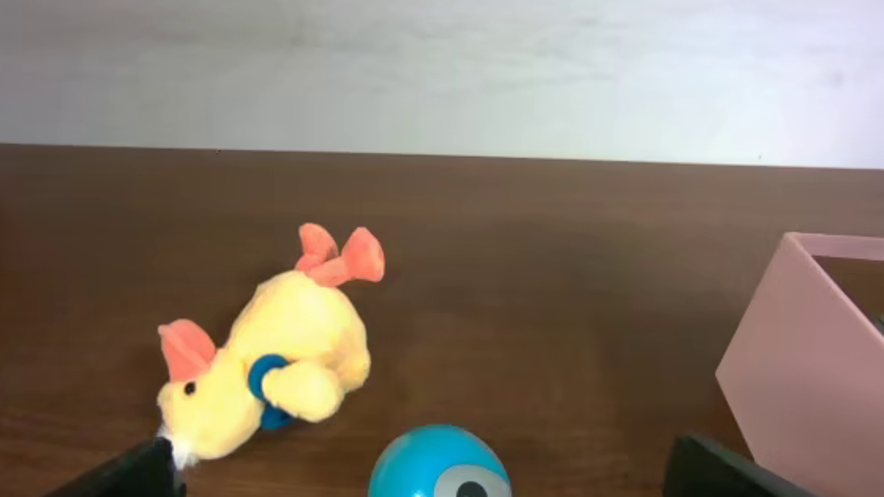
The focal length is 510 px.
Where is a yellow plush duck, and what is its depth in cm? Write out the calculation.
Location: (291, 362)
Edge pixels: (161, 430), (383, 274)
Apparent span = √((383 − 161)² + (430 − 274)²) = 271 px
Real span ≈ 13.3 cm
Depth = focal length × real span ÷ apparent span = 510 × 13.3 ÷ 271 = 25.0 cm
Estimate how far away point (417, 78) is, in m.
0.56
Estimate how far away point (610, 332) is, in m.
0.35
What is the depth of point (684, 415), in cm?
29.0
